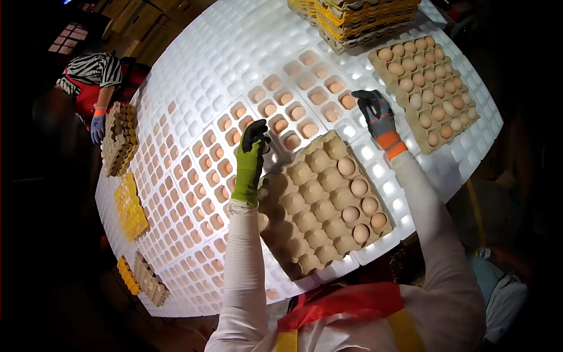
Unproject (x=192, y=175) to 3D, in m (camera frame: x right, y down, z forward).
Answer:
(-0.302, 0.015, 0.552)

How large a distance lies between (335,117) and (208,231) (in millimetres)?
532

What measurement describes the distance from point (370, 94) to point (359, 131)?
10.2cm

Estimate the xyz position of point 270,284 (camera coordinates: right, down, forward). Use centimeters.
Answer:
(-3.8, 35.9, 48.4)

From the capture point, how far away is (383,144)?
0.336 m

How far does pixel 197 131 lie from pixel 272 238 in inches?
16.19

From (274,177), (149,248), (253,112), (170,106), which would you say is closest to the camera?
(274,177)

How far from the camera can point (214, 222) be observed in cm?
54.3

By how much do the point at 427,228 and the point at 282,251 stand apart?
0.343m

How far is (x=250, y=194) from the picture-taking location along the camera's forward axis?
13.43 inches

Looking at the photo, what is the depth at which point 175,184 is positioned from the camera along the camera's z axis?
57.4cm

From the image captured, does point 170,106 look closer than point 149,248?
Yes

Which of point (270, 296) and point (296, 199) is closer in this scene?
point (296, 199)

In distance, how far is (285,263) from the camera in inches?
16.47

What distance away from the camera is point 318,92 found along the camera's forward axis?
1.539 feet

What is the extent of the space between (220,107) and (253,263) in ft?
1.473

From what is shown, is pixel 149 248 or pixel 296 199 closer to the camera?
pixel 296 199

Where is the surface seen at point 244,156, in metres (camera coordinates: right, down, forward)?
(-0.075, -0.027, 0.349)

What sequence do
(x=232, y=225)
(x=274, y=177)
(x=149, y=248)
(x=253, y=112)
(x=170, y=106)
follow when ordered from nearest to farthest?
1. (x=232, y=225)
2. (x=274, y=177)
3. (x=253, y=112)
4. (x=170, y=106)
5. (x=149, y=248)

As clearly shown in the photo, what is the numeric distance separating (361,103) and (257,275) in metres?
0.420

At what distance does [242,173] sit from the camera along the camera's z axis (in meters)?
0.346

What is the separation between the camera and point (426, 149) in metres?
0.343

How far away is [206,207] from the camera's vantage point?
56.1 cm
